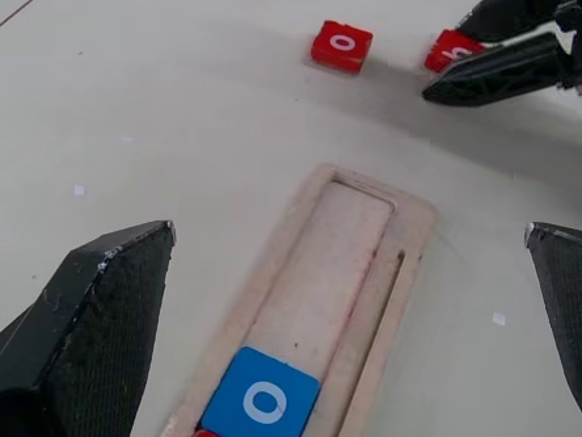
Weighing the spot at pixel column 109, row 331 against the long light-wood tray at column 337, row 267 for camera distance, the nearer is the spot at pixel column 109, row 331.
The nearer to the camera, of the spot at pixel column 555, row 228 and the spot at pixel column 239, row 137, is the spot at pixel column 555, row 228.
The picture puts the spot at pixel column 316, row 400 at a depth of 0.180 metres.
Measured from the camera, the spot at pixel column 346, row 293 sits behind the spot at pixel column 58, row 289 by 0.137 metres.
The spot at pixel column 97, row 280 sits 0.072 metres from the camera.
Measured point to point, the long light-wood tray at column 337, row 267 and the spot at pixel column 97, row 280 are 0.150 metres apart.
